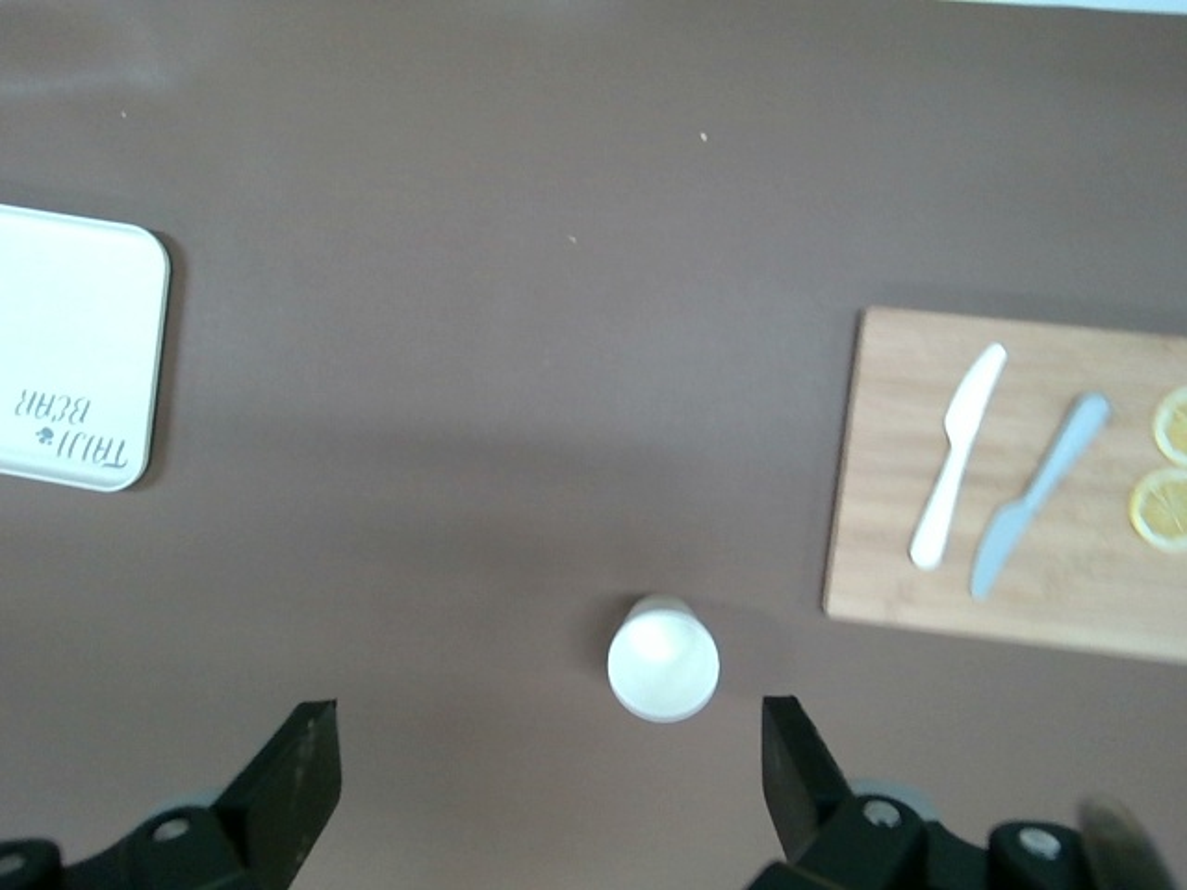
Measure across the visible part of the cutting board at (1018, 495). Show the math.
True size ≈ 24.2 cm
Edge pixels: (1004, 638), (1036, 322)
Size in the image = √((1036 − 1004)² + (638 − 322)²) = 318 px
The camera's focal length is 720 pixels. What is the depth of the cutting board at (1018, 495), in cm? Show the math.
Distance = focal length × true size ÷ size in the image = 720 × 24.2 ÷ 318 = 54.8 cm
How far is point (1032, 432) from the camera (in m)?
0.537
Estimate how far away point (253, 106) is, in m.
0.574
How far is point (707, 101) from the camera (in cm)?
55.0
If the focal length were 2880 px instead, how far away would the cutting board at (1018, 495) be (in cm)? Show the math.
Distance = focal length × true size ÷ size in the image = 2880 × 24.2 ÷ 318 = 219.2 cm
